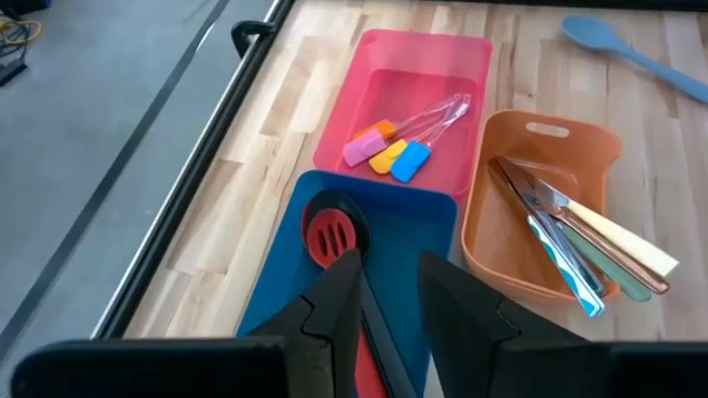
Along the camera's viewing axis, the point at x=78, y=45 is 2.20 m out.
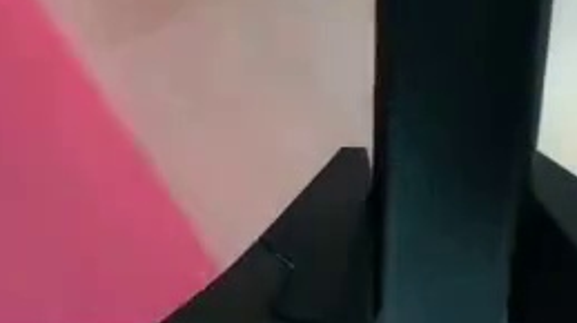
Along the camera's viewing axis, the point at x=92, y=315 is 0.19 m out.
